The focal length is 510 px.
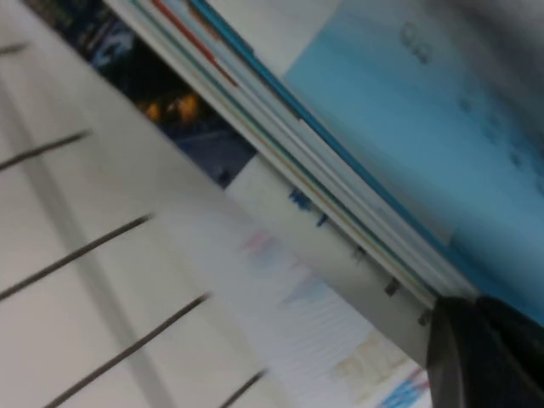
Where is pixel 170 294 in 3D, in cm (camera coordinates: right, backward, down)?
(-4.5, -23.7, 3.9)

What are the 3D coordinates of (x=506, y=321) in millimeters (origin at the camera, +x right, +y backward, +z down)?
(45, -99, 21)

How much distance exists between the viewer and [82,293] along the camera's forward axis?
0.22 metres

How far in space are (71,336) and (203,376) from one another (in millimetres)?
60

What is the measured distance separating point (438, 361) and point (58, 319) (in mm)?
163

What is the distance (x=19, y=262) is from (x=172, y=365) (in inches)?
3.05

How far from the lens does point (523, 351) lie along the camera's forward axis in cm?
9.0

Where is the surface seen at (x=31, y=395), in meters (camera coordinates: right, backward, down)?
(-0.092, -0.200, 0.072)

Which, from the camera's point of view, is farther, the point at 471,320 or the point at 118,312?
the point at 118,312

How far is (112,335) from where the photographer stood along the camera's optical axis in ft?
0.72

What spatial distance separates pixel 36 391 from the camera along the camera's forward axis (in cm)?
20.1

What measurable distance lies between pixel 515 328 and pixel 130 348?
6.65 inches

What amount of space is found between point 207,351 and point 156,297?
1.35 inches

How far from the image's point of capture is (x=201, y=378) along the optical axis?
23.2cm

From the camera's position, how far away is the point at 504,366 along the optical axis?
0.272ft

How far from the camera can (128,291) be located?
22.9 centimetres

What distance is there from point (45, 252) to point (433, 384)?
0.17 meters

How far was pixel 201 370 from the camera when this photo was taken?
0.765 feet

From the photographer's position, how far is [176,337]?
23.2 cm
